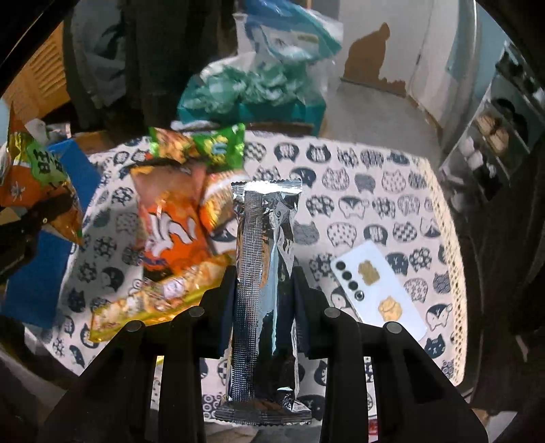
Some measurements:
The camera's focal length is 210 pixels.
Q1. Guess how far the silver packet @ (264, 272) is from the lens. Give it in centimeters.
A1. It's roughly 10cm from the lens.

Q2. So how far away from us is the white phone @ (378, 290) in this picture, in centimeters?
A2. Roughly 22cm.

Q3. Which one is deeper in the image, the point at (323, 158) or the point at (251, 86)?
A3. The more distant is the point at (251, 86).

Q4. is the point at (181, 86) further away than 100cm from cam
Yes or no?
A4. no

